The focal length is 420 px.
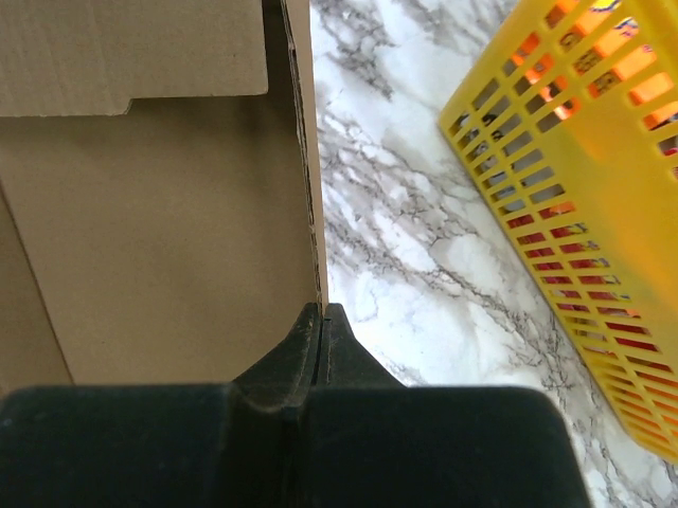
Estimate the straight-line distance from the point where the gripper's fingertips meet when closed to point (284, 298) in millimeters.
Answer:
20

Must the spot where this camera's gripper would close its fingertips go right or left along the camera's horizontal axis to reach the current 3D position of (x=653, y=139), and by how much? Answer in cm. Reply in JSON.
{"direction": "right", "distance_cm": 16.8}

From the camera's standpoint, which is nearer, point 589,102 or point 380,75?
point 589,102

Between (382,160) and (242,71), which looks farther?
(382,160)

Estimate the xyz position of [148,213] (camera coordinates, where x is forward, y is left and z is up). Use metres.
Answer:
(0.155, 0.072, 0.016)

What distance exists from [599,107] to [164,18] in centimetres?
23.2

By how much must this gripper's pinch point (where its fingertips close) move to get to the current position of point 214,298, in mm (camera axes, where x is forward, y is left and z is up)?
(15, 44, 3)

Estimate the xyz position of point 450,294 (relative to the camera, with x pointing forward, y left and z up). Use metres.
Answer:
(0.384, -0.100, -0.036)

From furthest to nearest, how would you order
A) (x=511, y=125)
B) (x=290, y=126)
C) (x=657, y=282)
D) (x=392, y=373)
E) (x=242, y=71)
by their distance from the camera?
(x=392, y=373) → (x=511, y=125) → (x=657, y=282) → (x=290, y=126) → (x=242, y=71)

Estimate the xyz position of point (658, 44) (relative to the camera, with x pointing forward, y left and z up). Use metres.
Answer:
(0.180, -0.138, 0.092)

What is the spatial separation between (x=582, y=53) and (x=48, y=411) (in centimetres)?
27.2

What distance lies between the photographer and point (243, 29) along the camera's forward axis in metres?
0.096

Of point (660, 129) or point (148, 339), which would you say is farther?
point (660, 129)

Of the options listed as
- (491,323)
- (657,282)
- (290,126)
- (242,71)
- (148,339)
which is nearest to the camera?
(242,71)

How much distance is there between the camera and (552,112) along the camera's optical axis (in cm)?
26.3

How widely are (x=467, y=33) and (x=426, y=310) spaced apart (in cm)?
28.4

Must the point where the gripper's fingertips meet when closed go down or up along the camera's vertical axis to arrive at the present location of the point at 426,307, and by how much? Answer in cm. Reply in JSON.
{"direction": "down", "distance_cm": 2.7}

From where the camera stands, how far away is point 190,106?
14.0cm

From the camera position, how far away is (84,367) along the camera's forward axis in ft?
0.616

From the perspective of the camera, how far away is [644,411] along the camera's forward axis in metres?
0.358

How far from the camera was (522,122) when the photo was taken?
289mm

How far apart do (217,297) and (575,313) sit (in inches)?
12.90

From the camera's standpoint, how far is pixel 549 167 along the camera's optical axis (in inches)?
11.60

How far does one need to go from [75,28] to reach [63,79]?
0.042 feet

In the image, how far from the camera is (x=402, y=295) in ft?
1.223

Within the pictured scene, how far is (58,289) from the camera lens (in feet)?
0.560

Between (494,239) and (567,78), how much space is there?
0.184 m
